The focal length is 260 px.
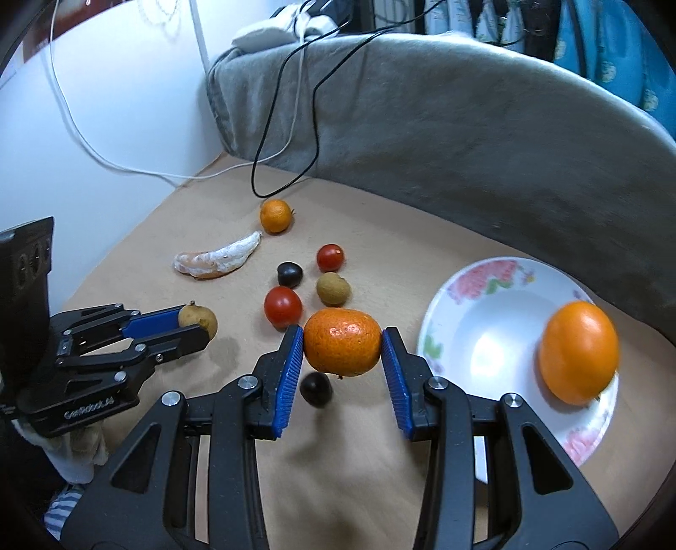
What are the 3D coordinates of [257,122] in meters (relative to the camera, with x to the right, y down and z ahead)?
(-0.121, -0.215, 0.333)

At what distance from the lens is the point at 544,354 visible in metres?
0.130

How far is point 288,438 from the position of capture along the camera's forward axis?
146 mm

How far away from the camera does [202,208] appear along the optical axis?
0.335 metres

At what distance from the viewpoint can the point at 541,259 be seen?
0.212 metres

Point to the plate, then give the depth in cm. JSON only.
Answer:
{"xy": [485, 338], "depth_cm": 17.0}

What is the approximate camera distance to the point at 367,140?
10.10 inches

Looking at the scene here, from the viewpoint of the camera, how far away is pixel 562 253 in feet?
0.620

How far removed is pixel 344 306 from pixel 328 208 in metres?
0.132

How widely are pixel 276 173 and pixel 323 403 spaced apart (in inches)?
12.88

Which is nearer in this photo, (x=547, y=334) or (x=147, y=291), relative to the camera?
(x=547, y=334)

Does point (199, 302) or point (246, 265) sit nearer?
point (199, 302)

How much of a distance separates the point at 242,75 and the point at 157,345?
0.351 meters

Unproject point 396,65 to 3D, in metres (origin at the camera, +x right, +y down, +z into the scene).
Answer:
(0.051, -0.178, 0.176)

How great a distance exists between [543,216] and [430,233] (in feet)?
0.393

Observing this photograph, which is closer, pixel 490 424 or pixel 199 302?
pixel 490 424

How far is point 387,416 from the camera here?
151 mm

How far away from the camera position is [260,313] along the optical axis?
0.215 metres
